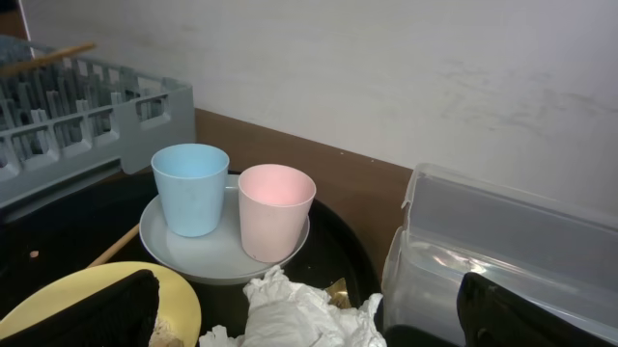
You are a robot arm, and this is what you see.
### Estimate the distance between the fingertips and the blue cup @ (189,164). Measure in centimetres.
roughly 29 centimetres

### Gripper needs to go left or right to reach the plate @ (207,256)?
left

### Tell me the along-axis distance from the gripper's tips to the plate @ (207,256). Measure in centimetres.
roughly 19 centimetres

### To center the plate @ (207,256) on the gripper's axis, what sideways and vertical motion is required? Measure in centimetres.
left by 11 centimetres / down by 15 centimetres

